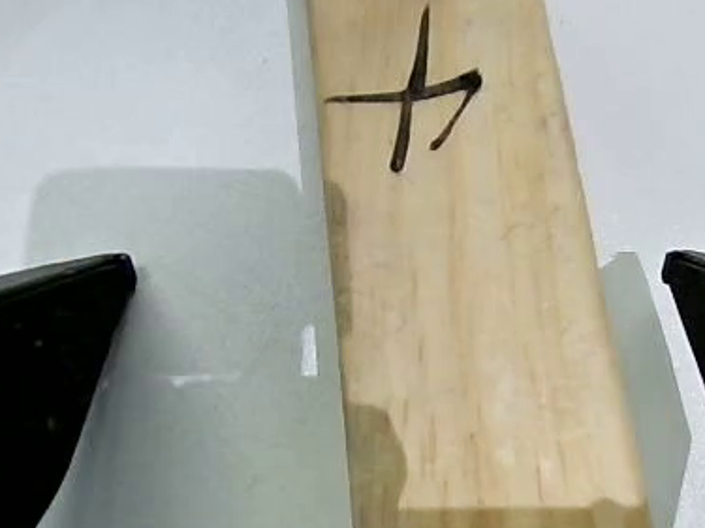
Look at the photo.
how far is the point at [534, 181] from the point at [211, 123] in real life 6.2 centimeters
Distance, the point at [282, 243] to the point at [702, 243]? 7.8 centimeters
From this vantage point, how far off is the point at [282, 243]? 10.4 centimeters
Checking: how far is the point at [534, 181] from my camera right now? 8.1 centimeters
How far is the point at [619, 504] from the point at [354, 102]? 6.5 centimeters
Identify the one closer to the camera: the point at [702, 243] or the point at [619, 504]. the point at [619, 504]
